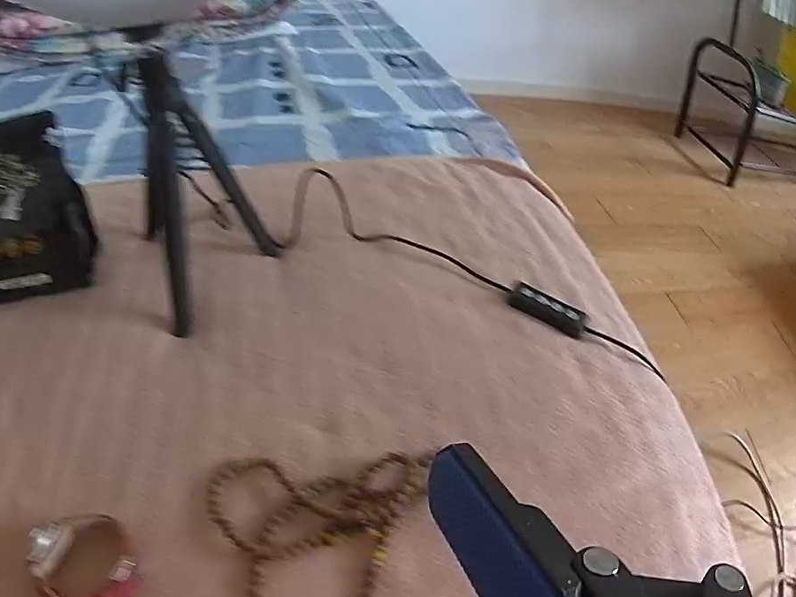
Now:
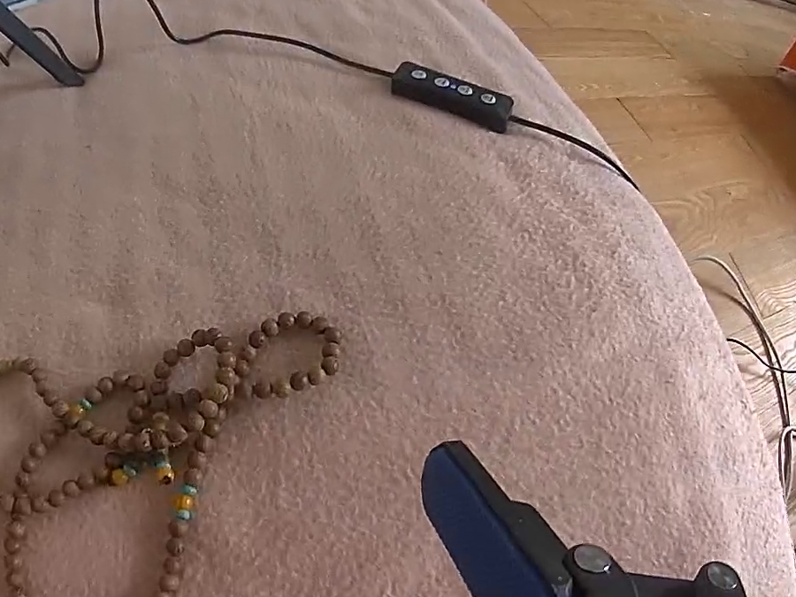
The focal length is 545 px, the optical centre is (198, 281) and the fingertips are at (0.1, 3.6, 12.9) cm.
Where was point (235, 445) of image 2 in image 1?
[409, 524]
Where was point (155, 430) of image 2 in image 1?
[362, 511]
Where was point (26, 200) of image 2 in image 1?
[247, 343]
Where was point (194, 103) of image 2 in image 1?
[371, 292]
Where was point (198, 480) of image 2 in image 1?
[386, 542]
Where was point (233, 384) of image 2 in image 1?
[413, 486]
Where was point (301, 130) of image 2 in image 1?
[447, 325]
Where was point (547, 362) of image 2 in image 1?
[591, 489]
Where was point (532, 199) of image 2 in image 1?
[592, 387]
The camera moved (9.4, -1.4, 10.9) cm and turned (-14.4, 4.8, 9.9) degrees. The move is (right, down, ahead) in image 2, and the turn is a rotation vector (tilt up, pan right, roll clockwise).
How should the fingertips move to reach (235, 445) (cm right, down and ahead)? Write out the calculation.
Same point in image 1: (409, 524)
Lens distortion: too large to triangulate
Depth by eye ≈ 18.4 cm
Right of the camera ≈ 1.3 cm
Down from the camera ≈ 5.7 cm
Offset = (right, down, depth) - fingertips = (1.3, 5.7, 18.4) - (0.1, 3.6, 12.9) = (1.2, 2.1, 5.5) cm
Between the fingers? no
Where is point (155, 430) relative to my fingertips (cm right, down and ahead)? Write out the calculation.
Same point in image 1: (362, 511)
Lens distortion: too large to triangulate
Depth by eye ≈ 18.0 cm
Right of the camera ≈ -1.5 cm
Down from the camera ≈ 5.1 cm
Offset = (right, down, depth) - fingertips = (-1.5, 5.1, 18.0) - (0.1, 3.6, 12.9) = (-1.6, 1.5, 5.1) cm
Between the fingers? no
